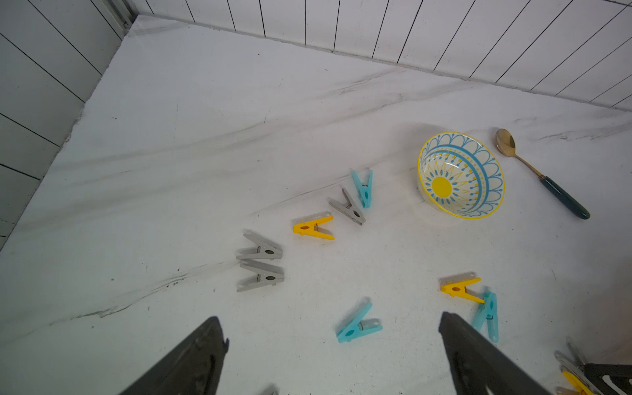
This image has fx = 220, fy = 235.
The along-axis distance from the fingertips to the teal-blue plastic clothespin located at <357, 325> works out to 4.3 inches.
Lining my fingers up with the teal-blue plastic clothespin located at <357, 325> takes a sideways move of 1.5 inches to the right.
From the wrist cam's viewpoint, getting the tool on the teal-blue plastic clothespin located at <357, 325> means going down.
